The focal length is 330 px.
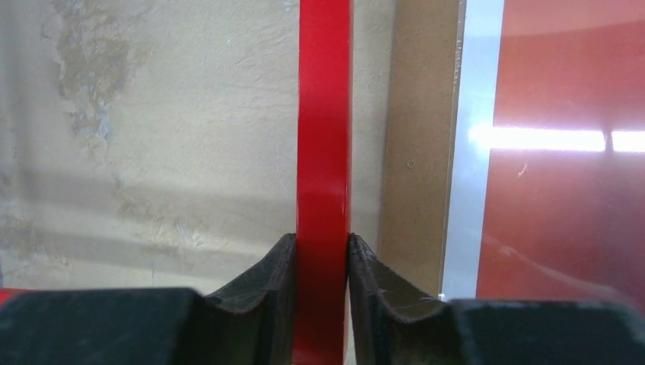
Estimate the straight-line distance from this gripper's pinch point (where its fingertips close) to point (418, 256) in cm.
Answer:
6.2

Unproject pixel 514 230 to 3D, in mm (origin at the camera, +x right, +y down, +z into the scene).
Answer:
(93, 21, 164)

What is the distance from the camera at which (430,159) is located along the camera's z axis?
0.173 meters

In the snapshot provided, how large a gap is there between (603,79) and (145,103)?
0.273 meters

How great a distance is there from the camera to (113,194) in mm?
261

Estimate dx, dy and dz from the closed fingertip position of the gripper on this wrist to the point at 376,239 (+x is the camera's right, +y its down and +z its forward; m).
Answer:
(0.029, 0.004, 0.040)

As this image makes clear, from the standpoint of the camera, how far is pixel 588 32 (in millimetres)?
145

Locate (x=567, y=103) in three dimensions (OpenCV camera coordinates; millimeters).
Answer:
(110, -39, 150)

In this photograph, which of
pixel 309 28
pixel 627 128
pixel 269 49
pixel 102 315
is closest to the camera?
pixel 102 315

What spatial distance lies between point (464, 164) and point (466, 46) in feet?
0.190

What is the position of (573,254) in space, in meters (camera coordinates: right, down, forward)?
(0.118, 0.032, 0.157)

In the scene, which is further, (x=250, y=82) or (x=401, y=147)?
(x=250, y=82)

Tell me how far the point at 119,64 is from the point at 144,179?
88 mm

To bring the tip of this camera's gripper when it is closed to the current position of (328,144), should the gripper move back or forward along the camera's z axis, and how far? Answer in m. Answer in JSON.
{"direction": "back", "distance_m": 0.028}

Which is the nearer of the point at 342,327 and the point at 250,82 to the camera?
the point at 342,327

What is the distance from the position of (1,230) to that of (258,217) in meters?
0.290

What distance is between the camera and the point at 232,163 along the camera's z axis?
22.0cm

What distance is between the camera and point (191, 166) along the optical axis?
232 millimetres

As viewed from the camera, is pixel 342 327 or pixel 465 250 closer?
pixel 342 327

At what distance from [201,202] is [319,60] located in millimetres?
153

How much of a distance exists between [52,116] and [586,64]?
1.217ft

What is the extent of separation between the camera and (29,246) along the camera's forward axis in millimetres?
306

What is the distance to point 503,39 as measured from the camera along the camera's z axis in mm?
156

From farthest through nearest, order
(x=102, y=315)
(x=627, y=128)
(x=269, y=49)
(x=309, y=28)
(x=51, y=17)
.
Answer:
(x=51, y=17) → (x=269, y=49) → (x=627, y=128) → (x=309, y=28) → (x=102, y=315)

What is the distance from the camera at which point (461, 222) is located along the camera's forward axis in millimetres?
172

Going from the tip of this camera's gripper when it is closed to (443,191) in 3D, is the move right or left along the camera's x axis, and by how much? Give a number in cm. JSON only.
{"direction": "right", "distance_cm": 6.2}

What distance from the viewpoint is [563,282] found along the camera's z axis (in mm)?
160
